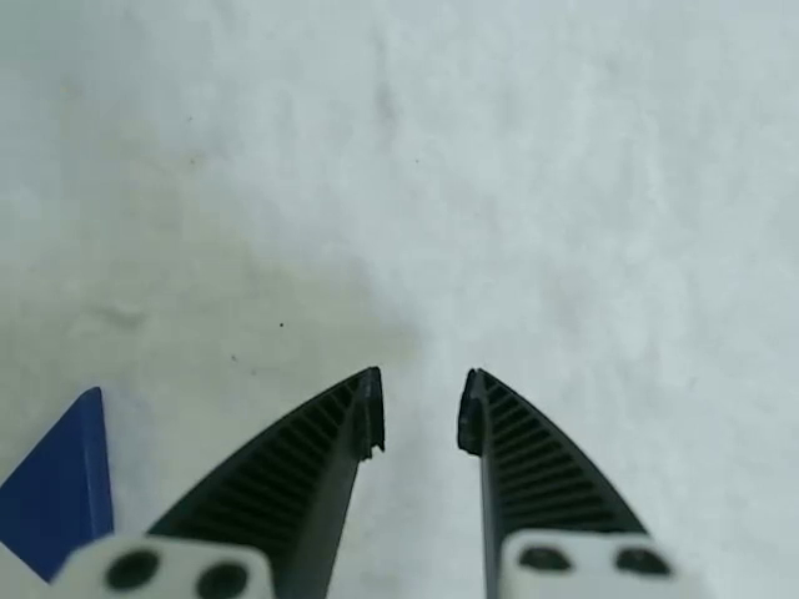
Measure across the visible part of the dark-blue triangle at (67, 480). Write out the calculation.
Physical span ≈ 2.7 cm
Opposite edges: (33, 450), (113, 521)
Span in pixels = √((113 - 33)² + (521 - 450)²) = 107 px
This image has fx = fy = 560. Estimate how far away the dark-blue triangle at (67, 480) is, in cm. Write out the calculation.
Depth = focal length · physical span / span in pixels = 560 · 2.7 / 107 = 14.1 cm
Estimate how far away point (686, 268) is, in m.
0.139
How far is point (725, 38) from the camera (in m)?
0.131
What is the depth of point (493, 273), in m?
0.141
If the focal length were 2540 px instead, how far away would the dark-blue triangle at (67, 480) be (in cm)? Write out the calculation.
Depth = focal length · physical span / span in pixels = 2540 · 2.7 / 107 = 64.1 cm
